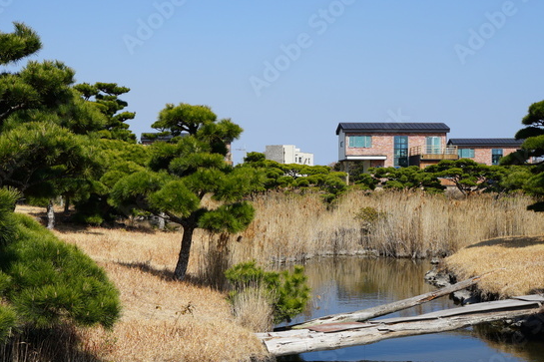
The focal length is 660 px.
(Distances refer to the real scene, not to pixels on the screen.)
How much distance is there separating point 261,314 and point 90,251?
4.86 meters

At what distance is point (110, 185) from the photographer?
15.4m

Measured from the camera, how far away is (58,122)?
24.9ft

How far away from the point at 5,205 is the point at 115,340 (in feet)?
7.16

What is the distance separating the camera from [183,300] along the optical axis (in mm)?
9007

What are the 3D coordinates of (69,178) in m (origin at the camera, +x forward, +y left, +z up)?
(7.74, 2.42, 0.03)

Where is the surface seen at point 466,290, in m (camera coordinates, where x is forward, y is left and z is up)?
(13.01, -3.78, -2.15)

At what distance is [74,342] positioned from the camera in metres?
5.88

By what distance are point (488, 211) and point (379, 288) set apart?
5.80 m

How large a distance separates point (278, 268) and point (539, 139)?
6.74 meters

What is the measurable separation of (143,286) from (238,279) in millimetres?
1350

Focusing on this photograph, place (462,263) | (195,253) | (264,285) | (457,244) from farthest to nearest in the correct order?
1. (457,244)
2. (462,263)
3. (195,253)
4. (264,285)

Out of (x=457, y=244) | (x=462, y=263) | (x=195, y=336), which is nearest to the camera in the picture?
(x=195, y=336)

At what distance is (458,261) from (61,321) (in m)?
11.4

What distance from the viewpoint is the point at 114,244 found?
44.5 feet

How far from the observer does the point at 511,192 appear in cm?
2040

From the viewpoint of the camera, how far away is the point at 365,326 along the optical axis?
27.9 feet

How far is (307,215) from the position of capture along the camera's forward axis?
18.6 meters

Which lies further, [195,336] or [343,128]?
[343,128]

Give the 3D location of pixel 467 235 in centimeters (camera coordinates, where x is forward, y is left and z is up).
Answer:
(1833, -534, -151)

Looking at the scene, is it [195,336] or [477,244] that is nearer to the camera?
[195,336]

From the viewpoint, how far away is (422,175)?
2673cm
